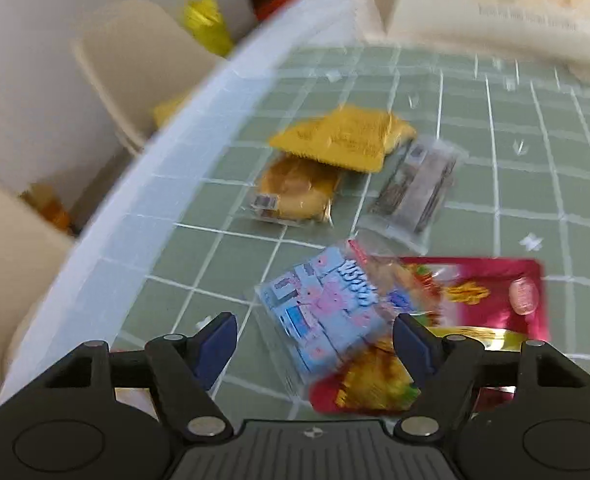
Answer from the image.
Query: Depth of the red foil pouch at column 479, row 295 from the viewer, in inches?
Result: About 7 inches
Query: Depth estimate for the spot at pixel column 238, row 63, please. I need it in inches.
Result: About 18 inches
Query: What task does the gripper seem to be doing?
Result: Picking up a wrapped item
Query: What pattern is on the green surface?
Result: It has a grid of thin white lines.
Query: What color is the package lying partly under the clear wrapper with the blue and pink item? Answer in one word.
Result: Red
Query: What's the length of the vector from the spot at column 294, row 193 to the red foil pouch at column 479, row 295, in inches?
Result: About 5 inches
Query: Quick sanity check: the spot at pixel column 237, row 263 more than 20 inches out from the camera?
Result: No
